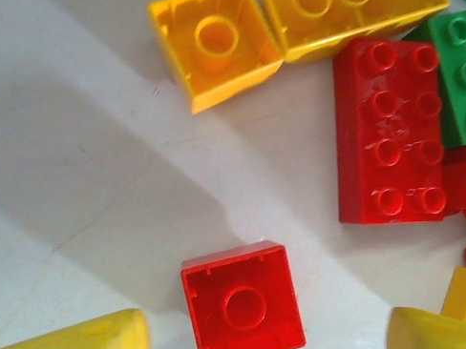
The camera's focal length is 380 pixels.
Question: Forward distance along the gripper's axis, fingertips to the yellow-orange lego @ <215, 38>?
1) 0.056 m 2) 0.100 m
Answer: 1

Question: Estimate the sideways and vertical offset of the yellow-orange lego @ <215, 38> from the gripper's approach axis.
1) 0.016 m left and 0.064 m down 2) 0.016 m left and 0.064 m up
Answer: 2

